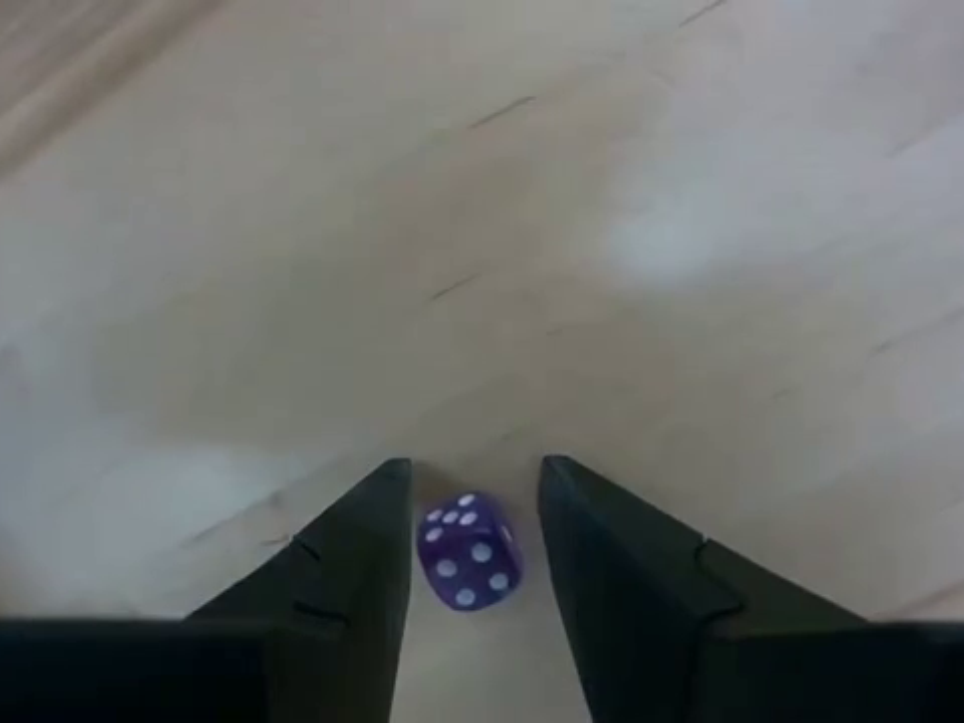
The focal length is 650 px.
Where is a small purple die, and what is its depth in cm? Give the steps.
Location: (468, 553)
Edge pixels: (449, 501), (487, 607)
Apparent size = sqrt((487 - 449)^2 + (607 - 501)^2) = 113 px
True size ≈ 1.8 cm
Depth = focal length * true size / apparent size = 650 * 1.8 / 113 = 10.4 cm
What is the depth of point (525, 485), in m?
0.108
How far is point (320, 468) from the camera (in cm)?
10.8
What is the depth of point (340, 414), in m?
0.105
